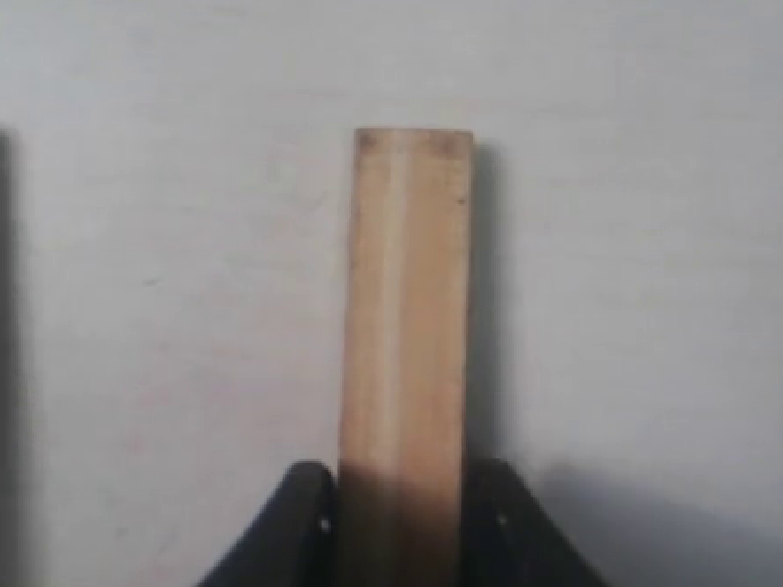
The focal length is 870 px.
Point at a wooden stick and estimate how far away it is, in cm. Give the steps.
Location: (395, 516)
Edge pixels: (341, 444), (463, 445)
Span in the image = √((463 − 341)² + (445 − 444)²) = 122 px
Actual span ≈ 1.5 cm
Distance = focal length × actual span / span in the image = 870 × 1.5 / 122 = 10.7 cm
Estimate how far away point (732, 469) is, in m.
0.13
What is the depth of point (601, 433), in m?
0.13
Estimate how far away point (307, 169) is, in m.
0.14
